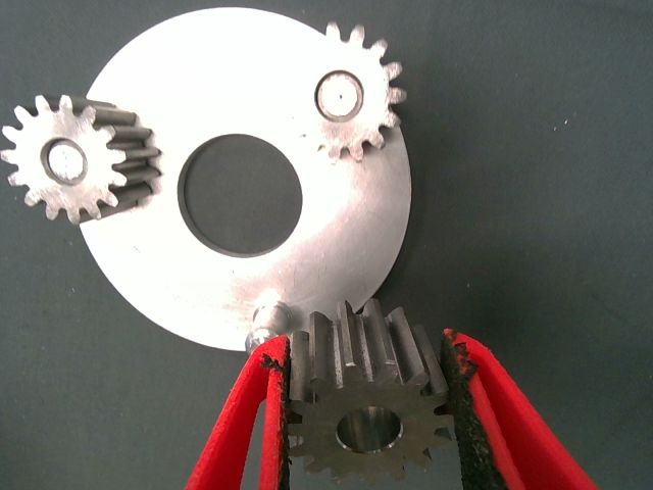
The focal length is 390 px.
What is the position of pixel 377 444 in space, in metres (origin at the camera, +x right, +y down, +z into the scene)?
(0.010, 0.048, 0.090)

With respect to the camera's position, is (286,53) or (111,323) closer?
(286,53)

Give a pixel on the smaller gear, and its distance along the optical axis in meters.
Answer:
(364, 409), 0.091 meters

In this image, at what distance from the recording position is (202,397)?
18.7cm

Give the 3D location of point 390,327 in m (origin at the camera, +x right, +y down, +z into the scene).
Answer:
(0.014, 0.022, 0.097)

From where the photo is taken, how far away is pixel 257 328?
16.0 cm

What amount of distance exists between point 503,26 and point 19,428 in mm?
286

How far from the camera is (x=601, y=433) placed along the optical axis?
19.4 cm

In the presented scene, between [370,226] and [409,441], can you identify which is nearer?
[409,441]

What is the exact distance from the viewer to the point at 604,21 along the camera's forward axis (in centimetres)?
14.5

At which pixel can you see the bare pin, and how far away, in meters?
[266,312], 0.165 meters

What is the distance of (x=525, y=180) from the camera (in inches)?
6.34

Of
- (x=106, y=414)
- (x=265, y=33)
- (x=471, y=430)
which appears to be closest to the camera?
(x=471, y=430)

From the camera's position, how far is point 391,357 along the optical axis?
8.2 centimetres

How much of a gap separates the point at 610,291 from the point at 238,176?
0.17 metres

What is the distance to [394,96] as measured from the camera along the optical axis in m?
0.12

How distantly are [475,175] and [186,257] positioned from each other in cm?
12.5

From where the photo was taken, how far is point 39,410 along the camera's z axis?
0.629 feet

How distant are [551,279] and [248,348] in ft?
0.44
